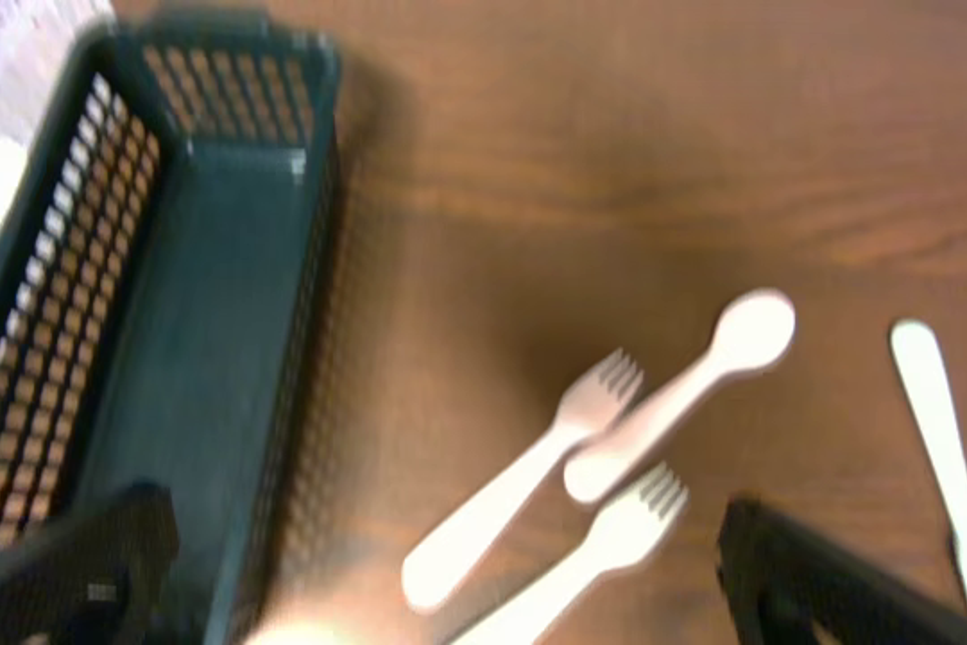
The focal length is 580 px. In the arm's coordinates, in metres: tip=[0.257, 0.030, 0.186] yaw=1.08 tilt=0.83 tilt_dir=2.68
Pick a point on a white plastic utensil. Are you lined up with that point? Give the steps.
White plastic utensil: at (756, 321)
Where the gripper would land, going straight down: (454, 555)
Error right in the picture ≈ 0.165 m
Error up in the picture ≈ 0.121 m
Picture right, in the arm's axes = (cos(yaw), sin(yaw)) = (cos(1.08), sin(1.08)) = (0.471, 0.882)
Picture up, in the arm's axes = (-sin(yaw), cos(yaw)) = (-0.882, 0.471)
Move = error right * picture right + error up * picture up = 0.165 * (0.471, 0.882) + 0.121 * (-0.882, 0.471) = (-0.029, 0.203) m
Goal = tip + move = (0.257, 0.030) + (-0.029, 0.203) = (0.228, 0.233) m
Length of the move = sqrt((-0.029)^2 + 0.203^2) = 0.205 m
Lined up (within 0.02 m)? 0.205 >= 0.02, so no
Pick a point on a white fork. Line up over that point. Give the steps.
White fork: at (636, 518)
Where the gripper would land, going straight down: (454, 555)
Error right in the picture ≈ 0.089 m
Error up in the picture ≈ 0.018 m
Picture right, in the arm's axes = (cos(yaw), sin(yaw)) = (cos(1.08), sin(1.08)) = (0.471, 0.882)
Picture up, in the arm's axes = (-sin(yaw), cos(yaw)) = (-0.882, 0.471)
Move = error right * picture right + error up * picture up = 0.089 * (0.471, 0.882) + 0.018 * (-0.882, 0.471) = (0.026, 0.087) m
Goal = tip + move = (0.257, 0.030) + (0.026, 0.087) = (0.283, 0.117) m
Length of the move = sqrt(0.026^2 + 0.087^2) = 0.091 m
Lined up already (within 0.02 m)? 0.091 >= 0.02, so no
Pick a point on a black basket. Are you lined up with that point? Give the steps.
Black basket: at (119, 384)
Where the gripper would land, going straight down: (454, 555)
Error right in the picture ≈ -0.178 m
Error up in the picture ≈ 0.083 m
Picture right, in the arm's axes = (cos(yaw), sin(yaw)) = (cos(1.08), sin(1.08)) = (0.471, 0.882)
Picture up, in the arm's axes = (-sin(yaw), cos(yaw)) = (-0.882, 0.471)
Move = error right * picture right + error up * picture up = -0.178 * (0.471, 0.882) + 0.083 * (-0.882, 0.471) = (-0.157, -0.118) m
Goal = tip + move = (0.257, 0.030) + (-0.157, -0.118) = (0.100, -0.088) m
Length of the move = sqrt((-0.157)^2 + (-0.118)^2) = 0.196 m
Lined up (within 0.02 m)? 0.196 >= 0.02, so no
